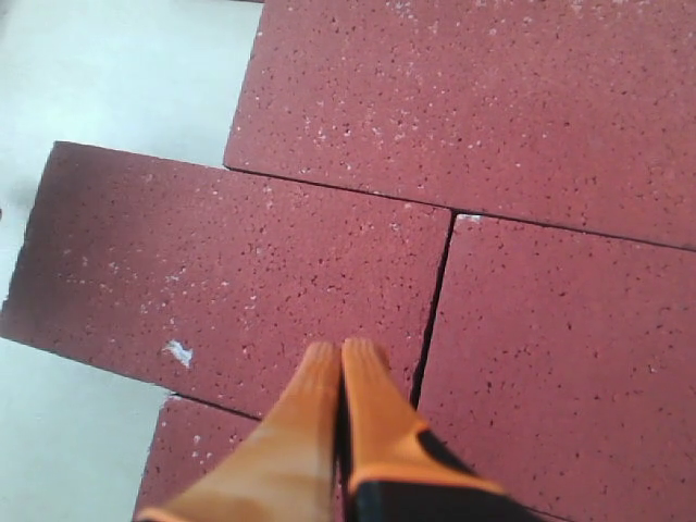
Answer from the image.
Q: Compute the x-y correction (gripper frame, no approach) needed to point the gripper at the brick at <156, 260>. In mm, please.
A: The alignment correction needed for the brick at <156, 260> in the gripper's own frame is 102mm left and 43mm down.
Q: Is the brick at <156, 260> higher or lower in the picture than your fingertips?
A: The brick at <156, 260> is higher in the picture.
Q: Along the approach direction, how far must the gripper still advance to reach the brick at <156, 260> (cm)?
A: Along the gripper's pointing direction, the brick at <156, 260> lies ahead of the fingertips by 17.1cm.
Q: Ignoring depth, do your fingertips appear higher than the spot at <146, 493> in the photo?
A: Yes.
